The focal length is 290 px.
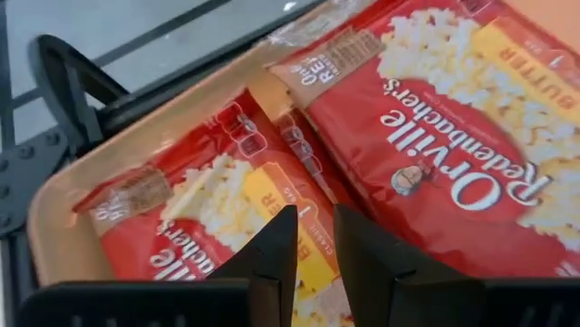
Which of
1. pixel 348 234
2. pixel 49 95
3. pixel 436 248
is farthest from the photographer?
pixel 49 95

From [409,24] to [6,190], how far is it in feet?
0.874

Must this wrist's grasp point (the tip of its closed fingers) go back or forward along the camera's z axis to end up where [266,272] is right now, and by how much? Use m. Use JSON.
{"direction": "back", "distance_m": 0.051}

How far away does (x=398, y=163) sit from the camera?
12.0 centimetres

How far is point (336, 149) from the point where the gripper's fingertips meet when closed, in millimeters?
34

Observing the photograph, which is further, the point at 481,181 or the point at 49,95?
the point at 49,95

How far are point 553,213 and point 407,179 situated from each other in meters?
0.051

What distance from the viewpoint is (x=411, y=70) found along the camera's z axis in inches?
5.16

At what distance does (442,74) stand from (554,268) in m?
0.084

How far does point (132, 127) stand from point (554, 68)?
189 millimetres

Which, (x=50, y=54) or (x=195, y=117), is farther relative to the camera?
(x=50, y=54)

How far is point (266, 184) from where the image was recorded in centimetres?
14.1

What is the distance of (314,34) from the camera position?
140 mm

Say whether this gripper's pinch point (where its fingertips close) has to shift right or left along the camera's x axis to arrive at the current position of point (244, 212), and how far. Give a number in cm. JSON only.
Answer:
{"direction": "left", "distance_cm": 3.3}

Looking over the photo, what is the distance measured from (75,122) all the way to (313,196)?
0.166 m

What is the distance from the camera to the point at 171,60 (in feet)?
4.332

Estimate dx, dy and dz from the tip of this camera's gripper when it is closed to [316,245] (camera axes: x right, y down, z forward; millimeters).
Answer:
(1, 16, 20)

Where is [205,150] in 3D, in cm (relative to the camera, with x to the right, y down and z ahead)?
(-4.5, -0.8, 15.0)

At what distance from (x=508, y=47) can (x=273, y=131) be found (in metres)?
0.113

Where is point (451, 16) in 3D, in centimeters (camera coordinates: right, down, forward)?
(7.4, -6.9, 13.5)

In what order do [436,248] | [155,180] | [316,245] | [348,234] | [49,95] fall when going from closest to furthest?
[348,234]
[436,248]
[316,245]
[155,180]
[49,95]

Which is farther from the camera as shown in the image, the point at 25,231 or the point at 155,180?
the point at 25,231

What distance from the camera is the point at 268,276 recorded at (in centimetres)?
5.7

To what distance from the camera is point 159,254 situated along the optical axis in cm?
14.0

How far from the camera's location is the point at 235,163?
5.80 inches

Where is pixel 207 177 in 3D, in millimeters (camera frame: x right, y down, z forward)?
(-43, 6, 147)

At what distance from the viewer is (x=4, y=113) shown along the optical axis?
4.593 ft
